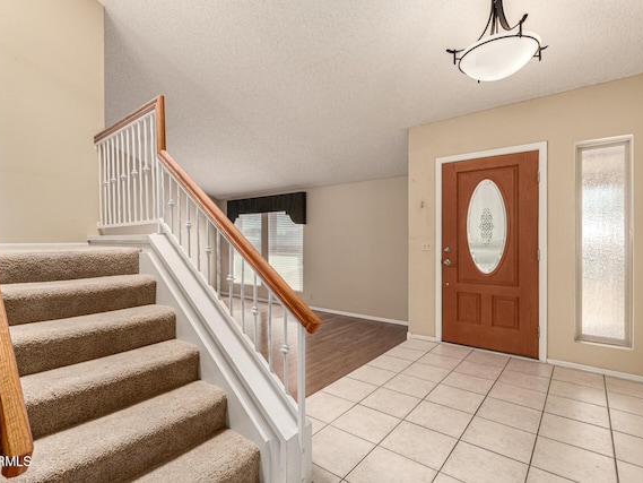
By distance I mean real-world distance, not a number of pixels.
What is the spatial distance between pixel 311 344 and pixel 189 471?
260cm

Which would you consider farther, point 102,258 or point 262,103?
point 262,103

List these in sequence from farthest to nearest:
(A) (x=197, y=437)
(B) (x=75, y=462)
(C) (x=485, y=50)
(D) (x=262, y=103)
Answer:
(D) (x=262, y=103), (C) (x=485, y=50), (A) (x=197, y=437), (B) (x=75, y=462)

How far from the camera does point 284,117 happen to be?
388 cm

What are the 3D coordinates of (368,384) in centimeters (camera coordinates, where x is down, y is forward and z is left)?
(120, 266, -39)

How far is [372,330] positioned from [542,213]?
258 cm

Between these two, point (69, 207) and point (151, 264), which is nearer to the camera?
point (151, 264)

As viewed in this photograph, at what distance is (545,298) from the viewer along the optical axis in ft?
10.0

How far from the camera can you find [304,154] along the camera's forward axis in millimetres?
4740

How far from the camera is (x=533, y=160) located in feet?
10.2

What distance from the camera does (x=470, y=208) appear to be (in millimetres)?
3450

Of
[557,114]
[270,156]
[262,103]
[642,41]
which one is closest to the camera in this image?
[642,41]

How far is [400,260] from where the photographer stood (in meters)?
5.05

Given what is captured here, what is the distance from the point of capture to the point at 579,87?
9.54ft

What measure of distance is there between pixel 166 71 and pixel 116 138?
3.94 feet

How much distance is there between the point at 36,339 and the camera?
1404mm

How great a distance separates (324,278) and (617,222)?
4061 mm

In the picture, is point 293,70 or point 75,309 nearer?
point 75,309

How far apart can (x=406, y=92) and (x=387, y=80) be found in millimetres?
265

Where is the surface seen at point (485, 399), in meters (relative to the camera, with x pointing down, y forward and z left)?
(1.17, 2.38, -1.21)

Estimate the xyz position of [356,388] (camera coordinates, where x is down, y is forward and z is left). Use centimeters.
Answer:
(120, 259, -28)

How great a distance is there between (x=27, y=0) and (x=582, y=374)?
5.56 meters

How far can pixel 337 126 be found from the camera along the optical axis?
12.9 ft
